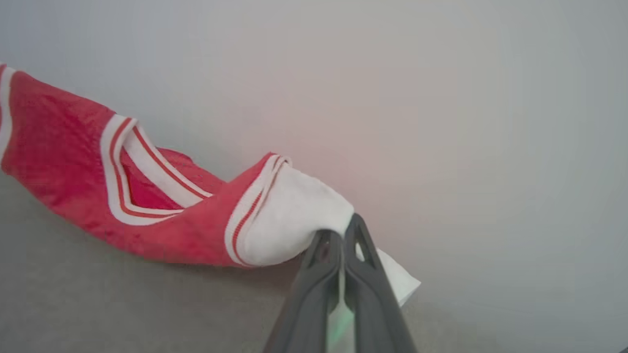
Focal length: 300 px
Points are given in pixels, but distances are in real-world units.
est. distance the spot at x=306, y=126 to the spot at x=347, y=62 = 110 mm
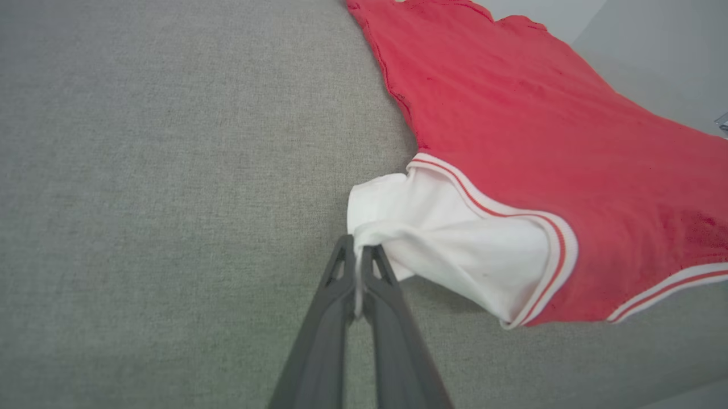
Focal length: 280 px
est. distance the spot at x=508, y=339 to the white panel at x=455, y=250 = 87 mm
